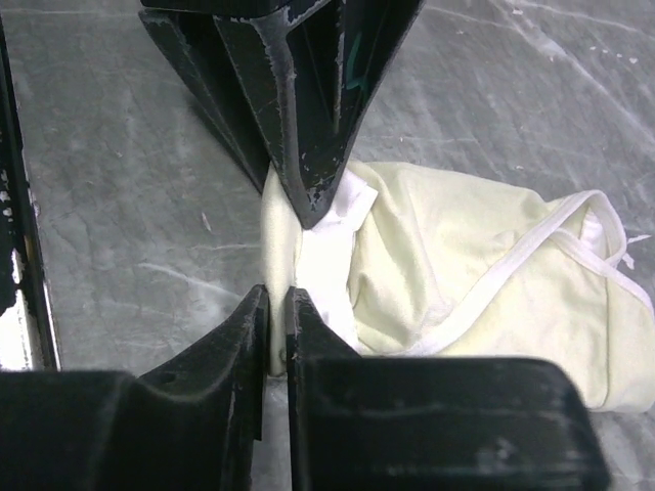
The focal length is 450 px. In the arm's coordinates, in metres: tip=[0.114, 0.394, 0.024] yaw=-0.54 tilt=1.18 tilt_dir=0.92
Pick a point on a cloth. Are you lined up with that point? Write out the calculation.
Cloth: at (484, 276)
Spot straight below the gripper: (279, 301)
Gap right in the picture ≈ 0.085 m
Gap up in the picture ≈ 0.014 m
Picture right, in the arm's axes = (cos(yaw), sin(yaw)) = (cos(-0.54), sin(-0.54)) = (0.858, -0.514)
Picture up, in the arm's axes = (-sin(yaw), cos(yaw)) = (0.514, 0.858)
Move = gap right * picture right + gap up * picture up = 0.085 * (0.858, -0.514) + 0.014 * (0.514, 0.858) = (0.080, -0.032) m
Target = tip + move = (0.114, 0.394) + (0.080, -0.032) = (0.194, 0.362) m
Length of the move = sqrt(0.080^2 + (-0.032)^2) = 0.086 m
Lined up (within 0.02 m)? 0.086 >= 0.02, so no
